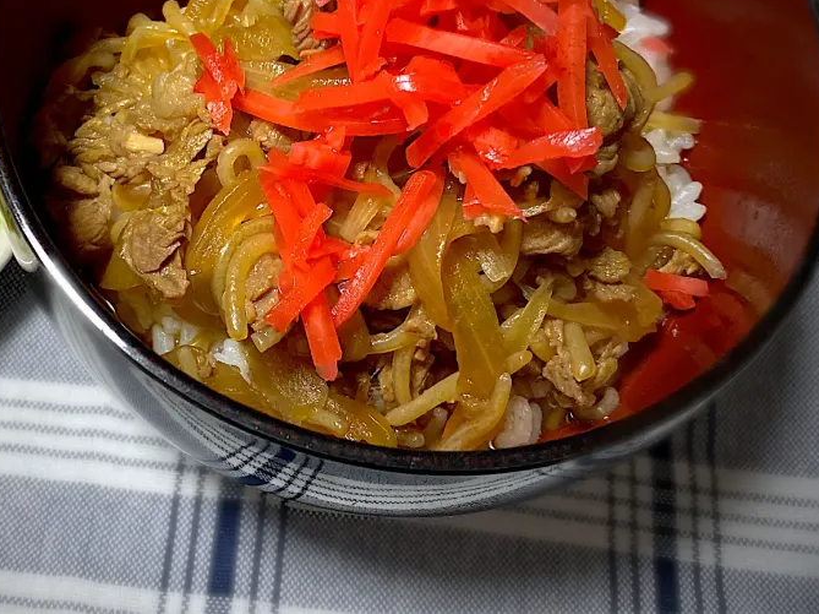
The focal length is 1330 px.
What is the depth value of the food in bowl near (393, 167) in centimetres? Round it. Just the number. 25
